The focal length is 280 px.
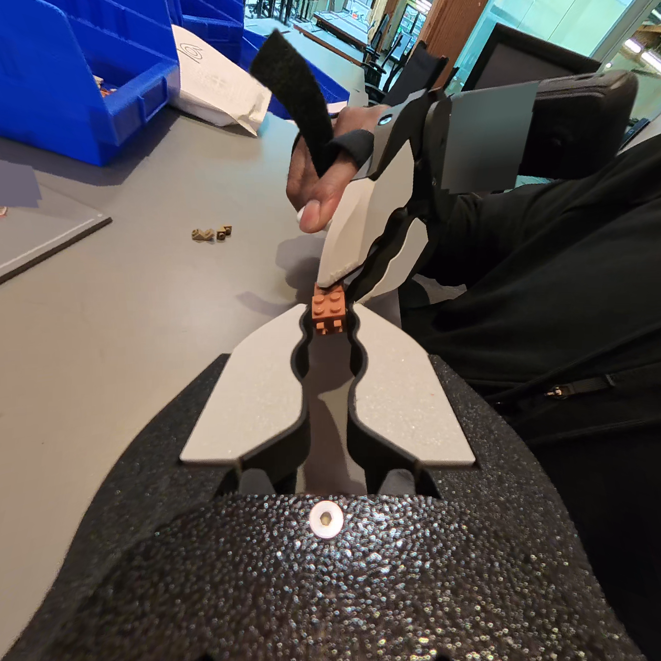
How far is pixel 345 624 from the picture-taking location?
0.125 ft

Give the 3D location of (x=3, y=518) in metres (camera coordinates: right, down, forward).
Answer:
(-0.129, 0.074, 0.109)

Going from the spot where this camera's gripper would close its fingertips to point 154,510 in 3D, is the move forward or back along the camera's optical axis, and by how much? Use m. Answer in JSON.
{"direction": "back", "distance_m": 0.089}

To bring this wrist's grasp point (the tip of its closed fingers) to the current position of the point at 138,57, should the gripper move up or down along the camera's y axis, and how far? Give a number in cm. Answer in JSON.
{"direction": "up", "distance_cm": 31.2}

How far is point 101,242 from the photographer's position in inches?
8.03

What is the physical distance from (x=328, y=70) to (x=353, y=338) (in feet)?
6.502

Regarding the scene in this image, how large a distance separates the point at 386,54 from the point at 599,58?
10.749 feet

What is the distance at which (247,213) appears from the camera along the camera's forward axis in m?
0.293

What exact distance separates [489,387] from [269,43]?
0.855 feet

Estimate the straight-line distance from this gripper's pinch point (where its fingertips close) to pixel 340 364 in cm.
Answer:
8.4

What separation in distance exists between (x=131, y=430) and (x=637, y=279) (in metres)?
0.339

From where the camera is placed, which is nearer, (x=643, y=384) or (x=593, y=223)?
(x=643, y=384)

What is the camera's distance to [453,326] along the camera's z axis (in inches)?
12.50

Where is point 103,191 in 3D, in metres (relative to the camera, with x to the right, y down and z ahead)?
(-0.193, -0.118, 0.235)

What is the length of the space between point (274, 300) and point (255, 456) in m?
0.180

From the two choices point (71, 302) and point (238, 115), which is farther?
point (238, 115)

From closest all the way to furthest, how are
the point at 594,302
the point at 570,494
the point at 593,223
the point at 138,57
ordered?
1. the point at 570,494
2. the point at 594,302
3. the point at 593,223
4. the point at 138,57

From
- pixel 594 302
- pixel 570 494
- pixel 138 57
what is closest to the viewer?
pixel 570 494

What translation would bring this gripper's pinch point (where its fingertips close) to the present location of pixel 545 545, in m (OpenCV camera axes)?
(0.039, 0.049, -0.094)

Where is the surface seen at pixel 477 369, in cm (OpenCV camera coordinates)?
(13.0, 3.5, 24.6)

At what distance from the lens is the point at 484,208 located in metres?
0.356

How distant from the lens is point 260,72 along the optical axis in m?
0.126

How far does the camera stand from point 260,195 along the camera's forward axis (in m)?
0.324

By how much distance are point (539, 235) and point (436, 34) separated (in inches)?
58.46

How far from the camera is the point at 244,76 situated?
41.2cm

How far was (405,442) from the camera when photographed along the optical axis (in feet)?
0.218

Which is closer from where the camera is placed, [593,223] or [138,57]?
[593,223]
